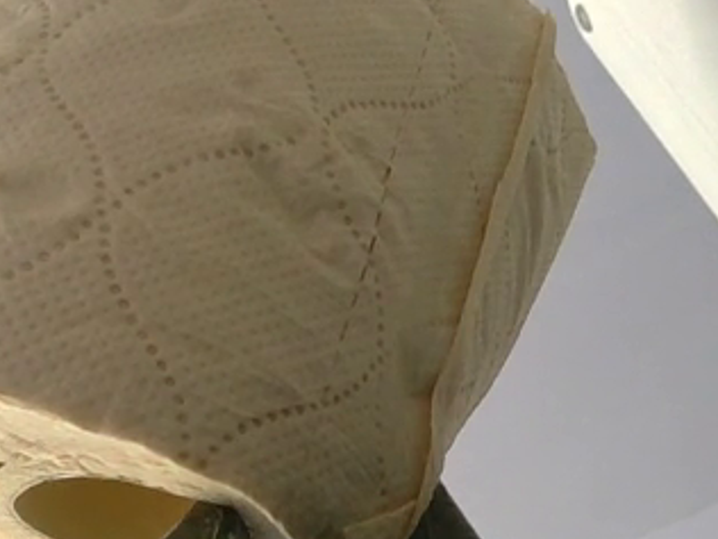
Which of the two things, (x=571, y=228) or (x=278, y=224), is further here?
(x=571, y=228)

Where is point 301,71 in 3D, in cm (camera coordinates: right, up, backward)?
(-0.7, 2.3, -11.0)

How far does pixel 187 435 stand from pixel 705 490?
80.8 centimetres

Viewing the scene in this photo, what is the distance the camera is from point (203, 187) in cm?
9.9

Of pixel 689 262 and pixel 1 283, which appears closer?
pixel 1 283

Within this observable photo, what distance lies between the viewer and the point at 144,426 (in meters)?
0.09

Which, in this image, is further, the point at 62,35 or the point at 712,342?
the point at 712,342

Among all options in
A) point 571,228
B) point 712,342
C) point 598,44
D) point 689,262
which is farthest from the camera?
point 712,342

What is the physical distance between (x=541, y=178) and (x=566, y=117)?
0.01 m

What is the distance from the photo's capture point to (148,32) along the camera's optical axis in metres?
0.11

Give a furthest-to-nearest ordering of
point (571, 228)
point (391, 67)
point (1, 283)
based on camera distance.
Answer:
point (571, 228)
point (391, 67)
point (1, 283)

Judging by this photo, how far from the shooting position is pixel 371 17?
0.387ft

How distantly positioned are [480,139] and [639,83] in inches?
9.22

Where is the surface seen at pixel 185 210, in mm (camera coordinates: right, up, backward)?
(-19, 6, -98)

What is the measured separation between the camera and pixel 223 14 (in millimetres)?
110

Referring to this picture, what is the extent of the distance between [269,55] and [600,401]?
0.58 meters

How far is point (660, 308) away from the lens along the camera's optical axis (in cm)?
58.3

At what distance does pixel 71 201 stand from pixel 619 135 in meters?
0.41

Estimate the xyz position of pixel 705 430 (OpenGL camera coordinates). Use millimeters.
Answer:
(287, -133, -721)

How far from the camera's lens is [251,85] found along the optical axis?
0.11m

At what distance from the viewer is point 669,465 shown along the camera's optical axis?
2.458 ft

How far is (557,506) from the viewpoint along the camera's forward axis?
75.3 centimetres

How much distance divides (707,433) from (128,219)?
714 mm
